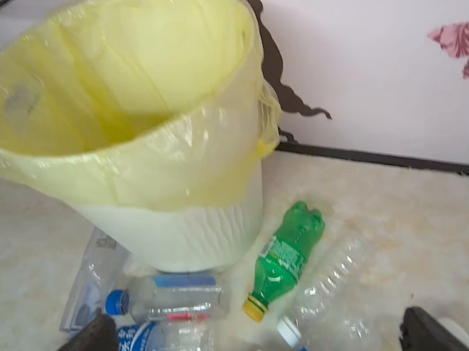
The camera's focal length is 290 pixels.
The real width of the green bottle at x=281, y=263 is roughly 0.057 metres.
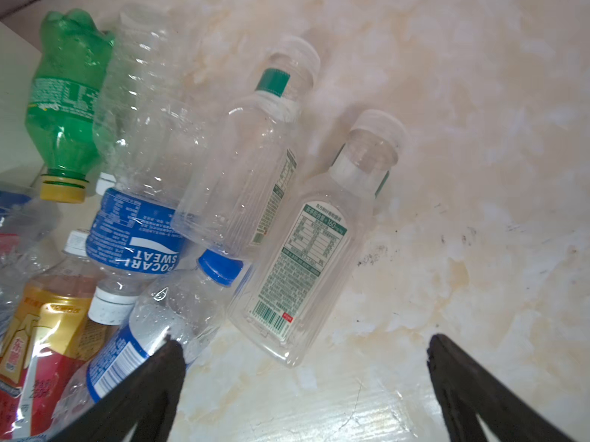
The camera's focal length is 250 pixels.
The real width of the green-white label at x=317, y=233 is roughly 0.027 metres.
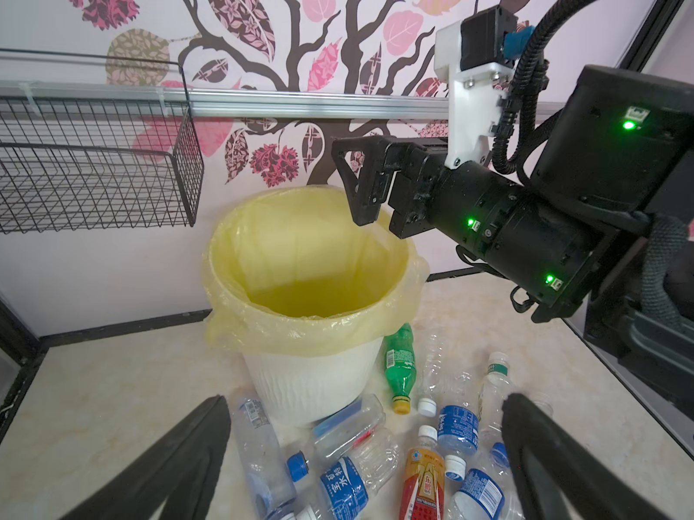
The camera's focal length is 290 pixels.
The real width of the yellow bag at x=312, y=284 is roughly 0.272 metres.
